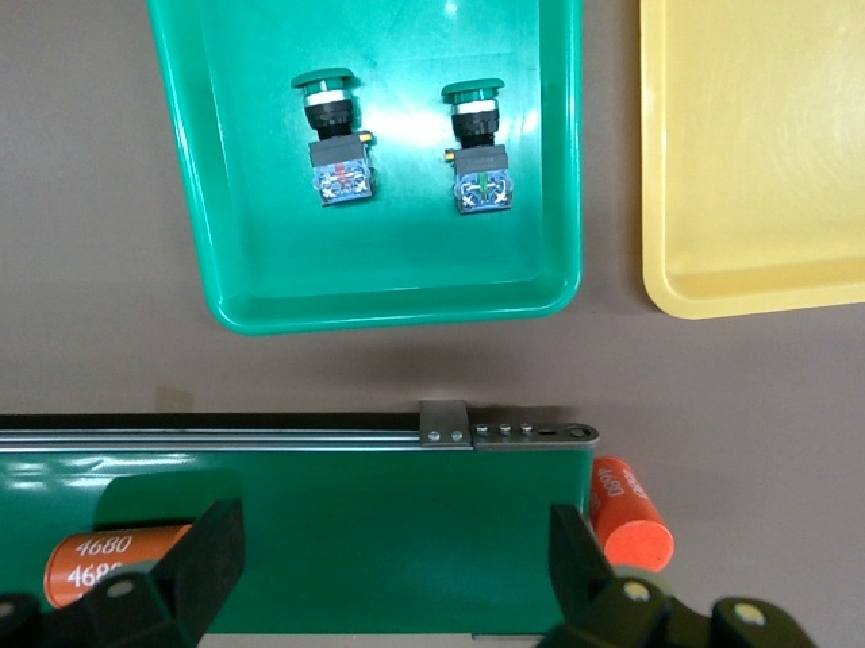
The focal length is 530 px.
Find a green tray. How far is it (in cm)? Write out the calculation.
Location: (392, 259)
Opposite edges: (181, 167), (579, 167)
Apparent size = 579 - 181 = 398 px
Physical size ~ 25.0 cm
Depth = focal length * physical size / apparent size = 530 * 25.0 / 398 = 33.3 cm
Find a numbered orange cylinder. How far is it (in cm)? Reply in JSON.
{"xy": [83, 559], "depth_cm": 32.4}
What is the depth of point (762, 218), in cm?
35.4
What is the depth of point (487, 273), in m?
0.369
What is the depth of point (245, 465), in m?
0.335
